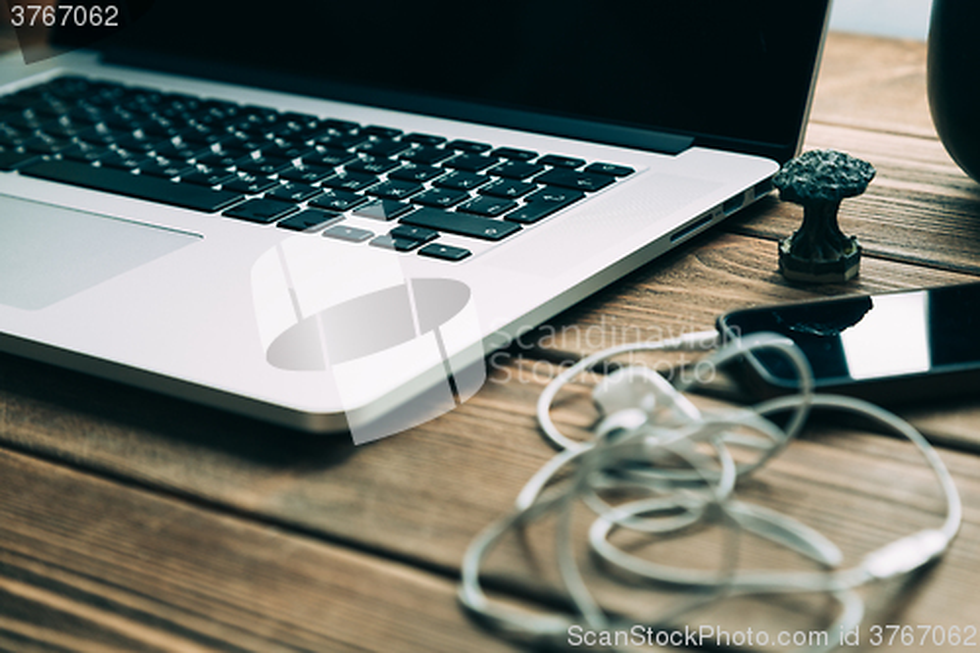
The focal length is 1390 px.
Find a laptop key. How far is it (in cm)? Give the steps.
Position in the image: (132, 185)
Endpoints: (22, 169), (240, 199)
Size in the image = √((240 - 22)² + (199 - 169)²) = 220 px
True size ≈ 8.2 cm
Distance from the camera = focal length · true size / size in the image = 1390 · 8.2 / 220 = 51.8 cm
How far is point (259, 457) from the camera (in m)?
0.397
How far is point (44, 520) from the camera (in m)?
0.383
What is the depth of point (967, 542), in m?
0.365
